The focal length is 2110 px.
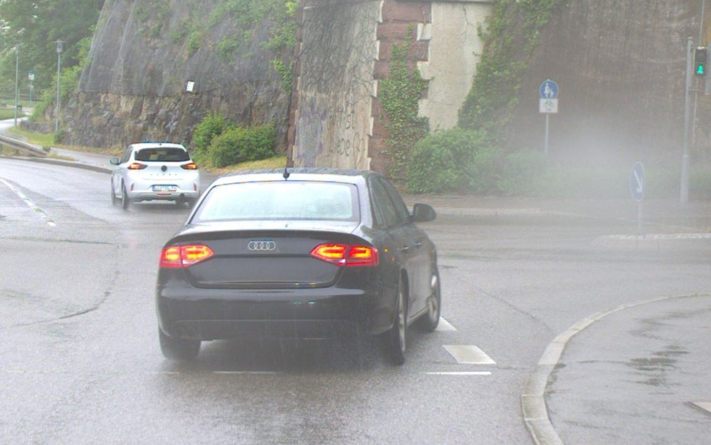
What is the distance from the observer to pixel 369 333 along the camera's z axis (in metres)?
14.2

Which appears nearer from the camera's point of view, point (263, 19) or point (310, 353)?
point (310, 353)

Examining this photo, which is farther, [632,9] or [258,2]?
[258,2]

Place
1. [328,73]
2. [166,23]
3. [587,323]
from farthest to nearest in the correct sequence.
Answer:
[166,23] > [328,73] > [587,323]

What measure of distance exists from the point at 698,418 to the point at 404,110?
117 ft

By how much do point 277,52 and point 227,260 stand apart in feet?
170

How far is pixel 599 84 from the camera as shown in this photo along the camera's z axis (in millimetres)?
46795

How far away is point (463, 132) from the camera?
46588mm

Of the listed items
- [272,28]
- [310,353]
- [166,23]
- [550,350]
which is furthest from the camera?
[166,23]

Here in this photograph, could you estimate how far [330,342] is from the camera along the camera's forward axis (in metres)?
14.1

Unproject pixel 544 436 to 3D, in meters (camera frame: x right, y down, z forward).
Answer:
(1.03, 1.17, 11.66)

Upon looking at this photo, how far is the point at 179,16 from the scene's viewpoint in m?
77.5

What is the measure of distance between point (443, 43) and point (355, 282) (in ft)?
113

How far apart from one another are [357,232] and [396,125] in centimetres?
3404

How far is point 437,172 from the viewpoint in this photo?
4650 cm

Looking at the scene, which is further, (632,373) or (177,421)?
(632,373)

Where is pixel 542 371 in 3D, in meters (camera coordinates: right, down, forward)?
(1.31, 1.04, 14.85)

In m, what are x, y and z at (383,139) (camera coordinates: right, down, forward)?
(0.65, -1.92, 49.26)

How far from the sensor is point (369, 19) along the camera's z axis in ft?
168

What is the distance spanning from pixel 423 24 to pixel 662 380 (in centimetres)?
3427

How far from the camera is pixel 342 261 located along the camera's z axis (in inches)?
559

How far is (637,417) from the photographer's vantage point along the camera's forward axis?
40.4 feet

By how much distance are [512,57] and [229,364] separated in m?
33.6
